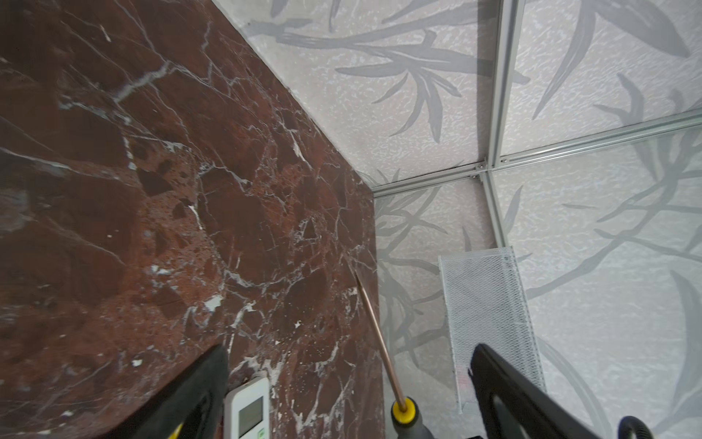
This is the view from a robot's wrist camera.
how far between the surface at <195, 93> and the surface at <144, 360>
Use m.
Around 0.266m.
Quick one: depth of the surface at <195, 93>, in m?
Around 0.293m.
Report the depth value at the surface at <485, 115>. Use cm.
Around 60.6cm.
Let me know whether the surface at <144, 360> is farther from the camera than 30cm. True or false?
False.
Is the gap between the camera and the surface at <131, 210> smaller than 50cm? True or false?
True.
